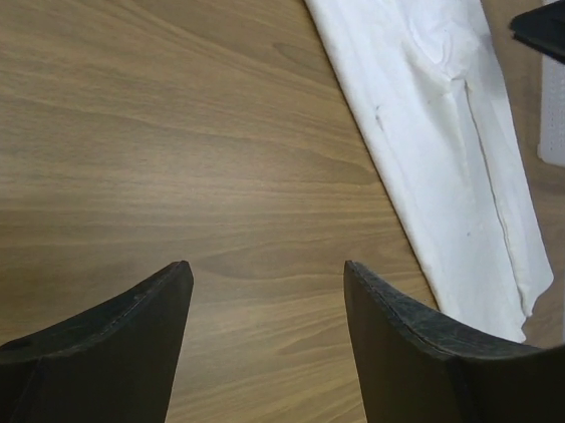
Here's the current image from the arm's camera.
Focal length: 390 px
[INFO] jaw tip to the white cloth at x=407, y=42 distance (cm): 29.6
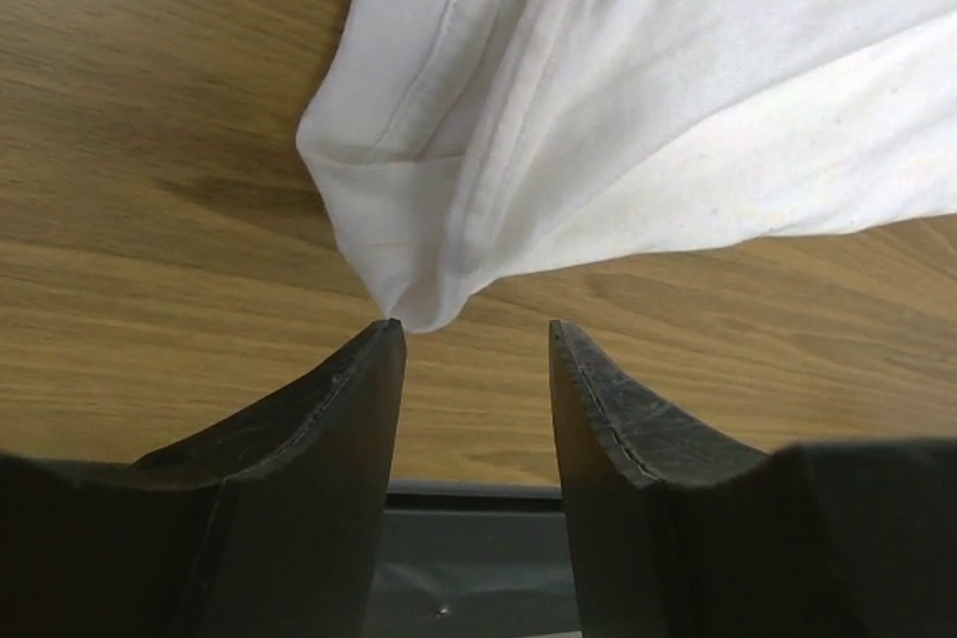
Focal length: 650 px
[INFO] jaw tip to the white cloth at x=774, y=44 distance (cm): 9.1
